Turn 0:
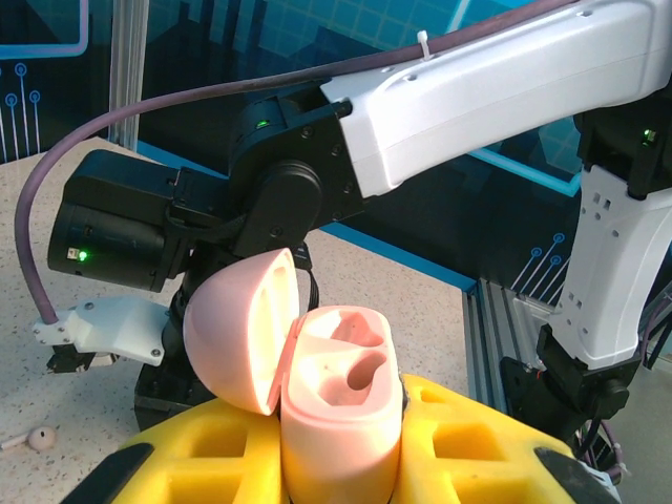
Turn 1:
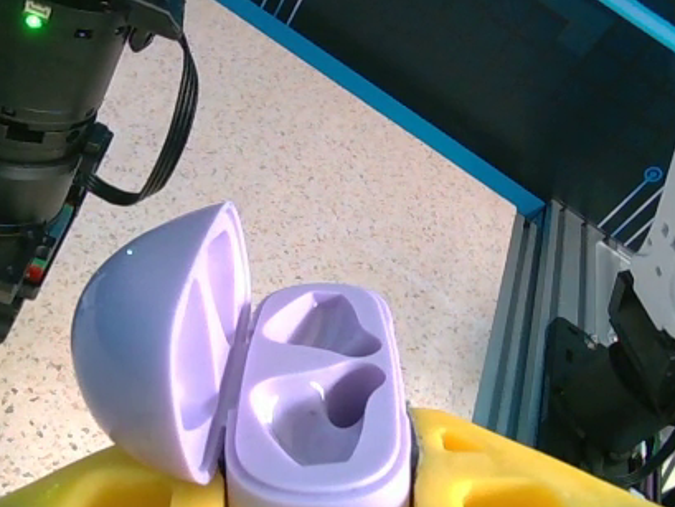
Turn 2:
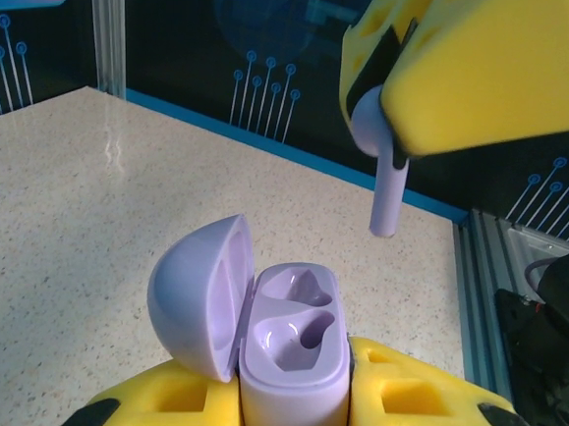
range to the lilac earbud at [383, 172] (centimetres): 8.0
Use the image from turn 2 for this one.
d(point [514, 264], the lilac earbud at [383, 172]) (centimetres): 58.9
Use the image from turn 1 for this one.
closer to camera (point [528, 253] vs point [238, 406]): point [238, 406]
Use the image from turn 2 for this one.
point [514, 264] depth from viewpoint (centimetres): 56.3
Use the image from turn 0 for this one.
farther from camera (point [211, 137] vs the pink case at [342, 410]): point [211, 137]
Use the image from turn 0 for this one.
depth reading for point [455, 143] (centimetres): 22.2
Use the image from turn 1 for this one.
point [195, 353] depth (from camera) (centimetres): 7.0
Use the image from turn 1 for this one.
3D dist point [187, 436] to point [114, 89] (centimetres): 47.9
